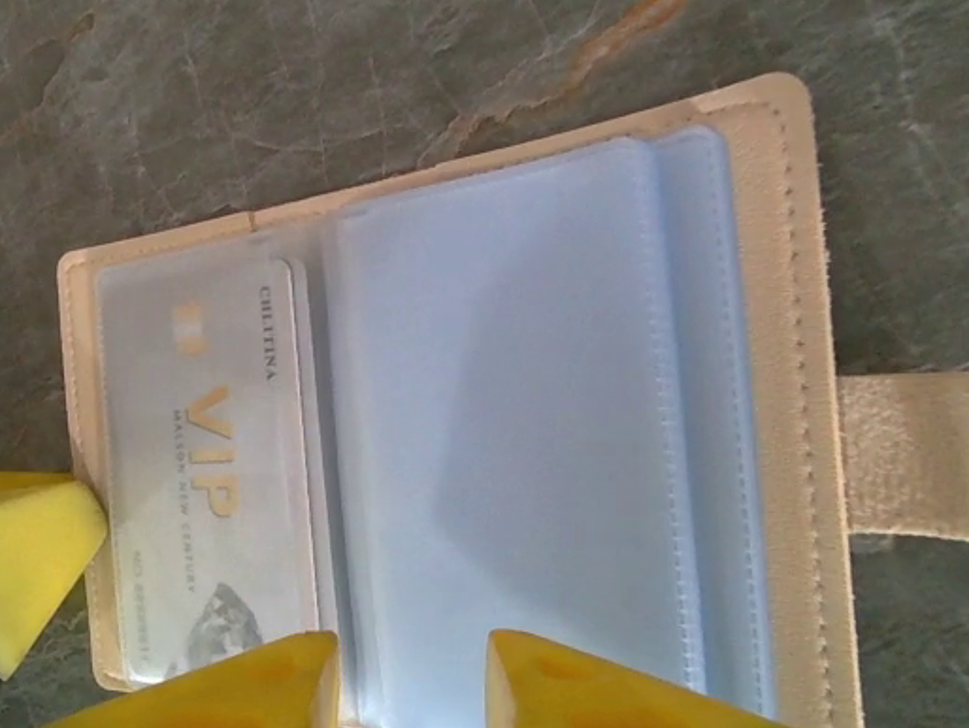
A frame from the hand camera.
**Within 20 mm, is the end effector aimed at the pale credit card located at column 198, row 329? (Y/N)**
N.

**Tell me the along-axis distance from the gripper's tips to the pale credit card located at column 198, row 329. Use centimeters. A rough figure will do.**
7 cm.

